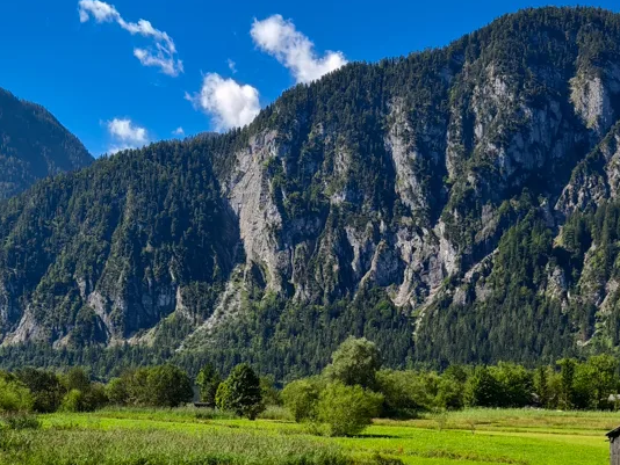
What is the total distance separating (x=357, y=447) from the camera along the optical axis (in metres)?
66.9

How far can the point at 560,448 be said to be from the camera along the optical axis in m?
72.9

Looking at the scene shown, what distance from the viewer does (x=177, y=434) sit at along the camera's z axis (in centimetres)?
6266

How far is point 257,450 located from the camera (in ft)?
183

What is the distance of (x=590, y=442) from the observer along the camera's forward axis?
82428mm

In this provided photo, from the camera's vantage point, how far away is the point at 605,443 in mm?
81130

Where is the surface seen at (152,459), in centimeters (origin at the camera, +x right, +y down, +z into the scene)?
(-1245, 1826, 5071)

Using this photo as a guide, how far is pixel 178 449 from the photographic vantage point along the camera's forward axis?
5364 centimetres

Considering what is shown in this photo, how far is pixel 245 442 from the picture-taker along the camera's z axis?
194 ft

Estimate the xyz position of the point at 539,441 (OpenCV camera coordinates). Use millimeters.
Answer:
(25769, 24591, 80333)

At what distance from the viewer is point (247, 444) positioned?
58.0 meters
